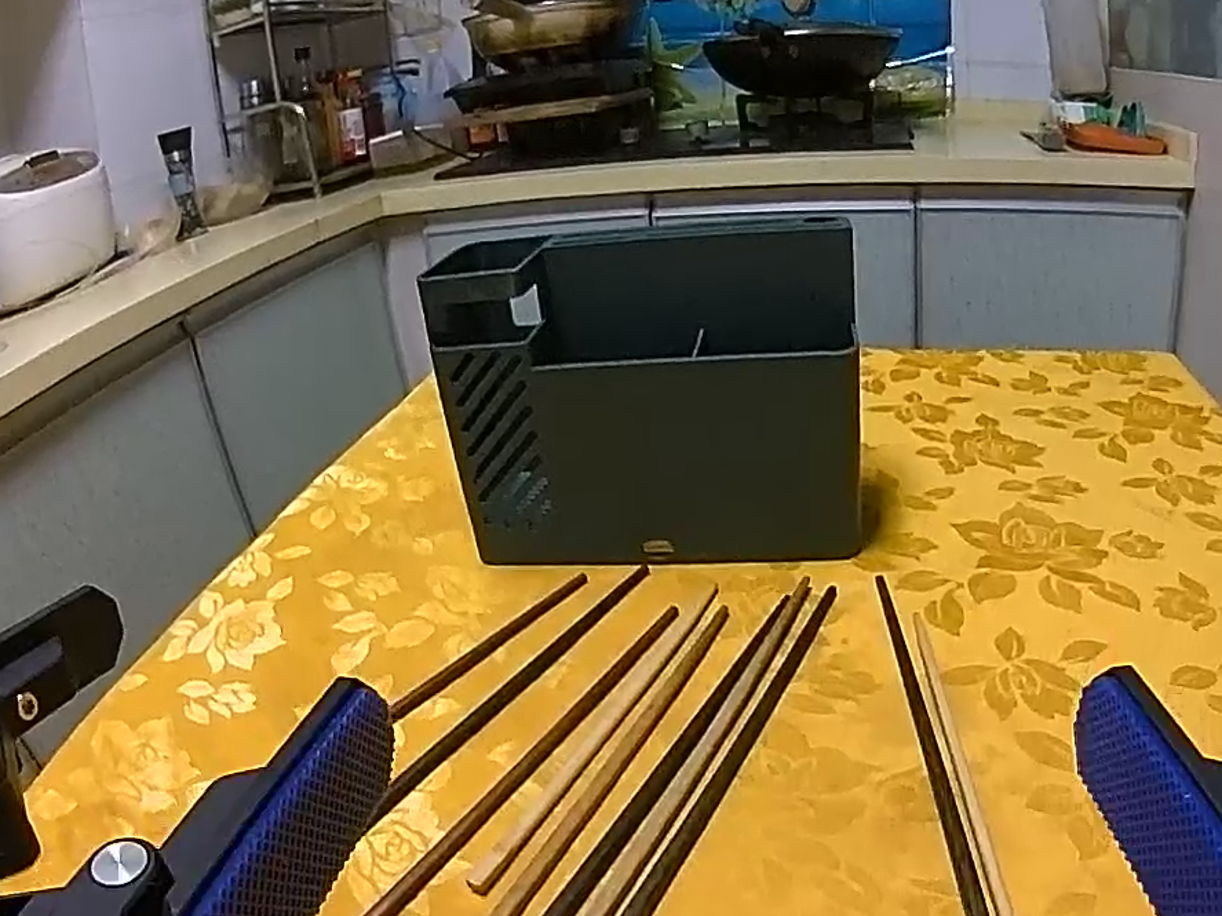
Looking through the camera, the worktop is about 45.7 cm away.
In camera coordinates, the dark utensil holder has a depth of 38.5 cm.
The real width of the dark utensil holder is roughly 20.1 cm.
